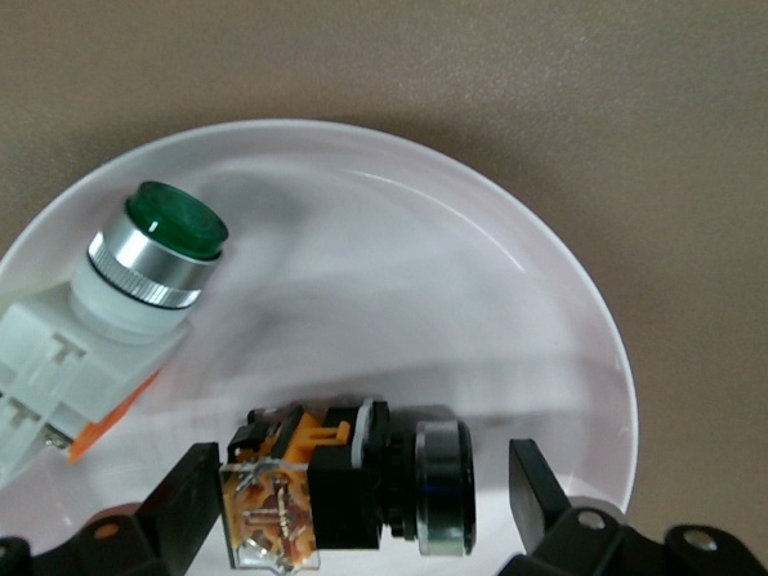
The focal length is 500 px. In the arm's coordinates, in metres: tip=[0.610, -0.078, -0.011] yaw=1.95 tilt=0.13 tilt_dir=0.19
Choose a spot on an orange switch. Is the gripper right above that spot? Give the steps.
Orange switch: pixel (349, 481)
Going straight down, the gripper lands at: (364, 450)
Offset right in the picture ≈ -0.001 m
Offset up in the picture ≈ 0.014 m (measured in the arm's xy plane; from this camera angle, the point appears below the landing spot)
Picture right, in the arm's axes = (cos(yaw), sin(yaw)) = (cos(1.95), sin(1.95)) = (-0.370, 0.929)
Picture up, in the arm's axes = (-sin(yaw), cos(yaw)) = (-0.929, -0.370)
Move = offset right × picture right + offset up × picture up = -0.001 × (-0.370, 0.929) + 0.014 × (-0.929, -0.370) = (-0.013, -0.006) m
New position = tip + move = (0.610, -0.078) + (-0.013, -0.006) = (0.597, -0.084) m
Distance to move = √((-0.013)² + (-0.006)²) = 0.014 m
Lined up (within 0.02 m)? 0.014 < 0.02, so yes
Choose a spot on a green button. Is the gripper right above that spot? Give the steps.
Green button: pixel (117, 312)
Going straight down, the gripper lands at: (364, 450)
Offset right in the picture ≈ -0.052 m
Offset up in the picture ≈ 0.062 m
Picture right, in the arm's axes = (cos(yaw), sin(yaw)) = (cos(1.95), sin(1.95)) = (-0.370, 0.929)
Picture up, in the arm's axes = (-sin(yaw), cos(yaw)) = (-0.929, -0.370)
Move = offset right × picture right + offset up × picture up = -0.052 × (-0.370, 0.929) + 0.062 × (-0.929, -0.370) = (-0.038, -0.071) m
New position = tip + move = (0.610, -0.078) + (-0.038, -0.071) = (0.572, -0.149) m
Distance to move = √((-0.038)² + (-0.071)²) = 0.081 m
Lined up (within 0.02 m)? 0.081 ≥ 0.02, so no
